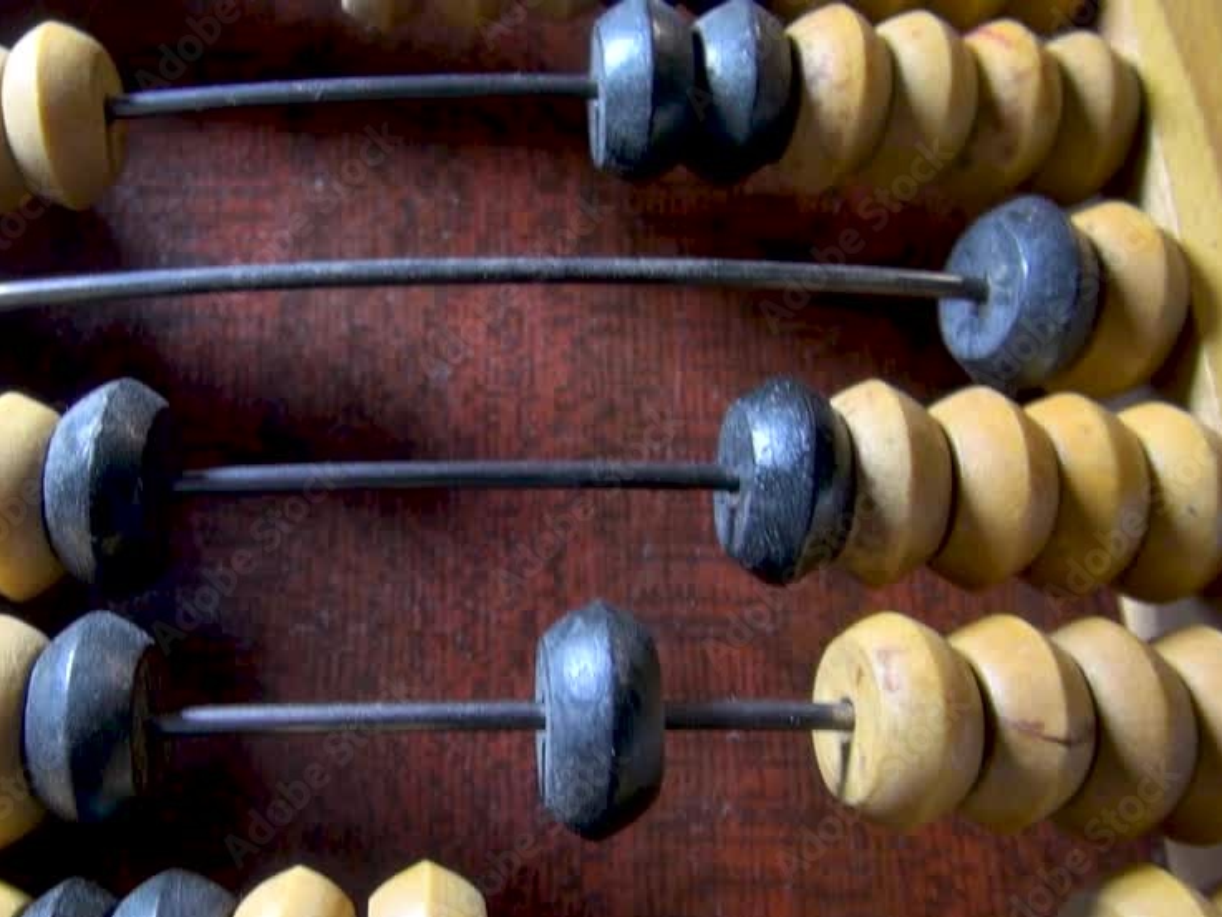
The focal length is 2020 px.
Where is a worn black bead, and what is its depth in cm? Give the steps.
Pixel: (599, 720)
Opposite edges: (599, 602), (599, 839)
Size in the image = 839 − 602 = 237 px
Actual size ≈ 2.5 cm
Distance from the camera = focal length × actual size ÷ size in the image = 2020 × 2.5 ÷ 237 = 21.3 cm
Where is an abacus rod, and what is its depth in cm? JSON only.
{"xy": [458, 272], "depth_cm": 24.4}
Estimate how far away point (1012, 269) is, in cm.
23.9
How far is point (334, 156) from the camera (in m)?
0.274
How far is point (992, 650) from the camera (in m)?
0.220
